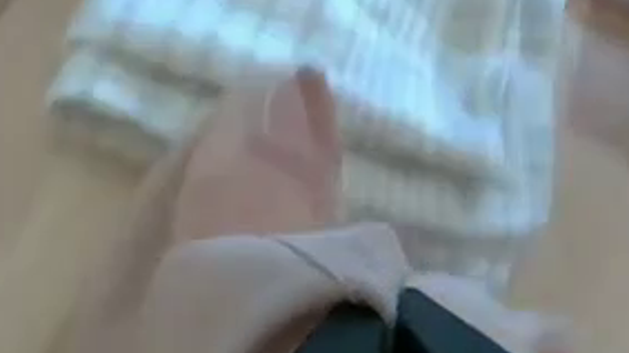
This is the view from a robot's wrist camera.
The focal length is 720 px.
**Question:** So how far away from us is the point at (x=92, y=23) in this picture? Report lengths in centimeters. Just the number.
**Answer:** 33.5

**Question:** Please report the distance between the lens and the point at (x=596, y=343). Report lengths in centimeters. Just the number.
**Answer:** 34.7

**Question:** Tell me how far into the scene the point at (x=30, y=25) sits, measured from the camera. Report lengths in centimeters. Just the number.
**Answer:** 35.5

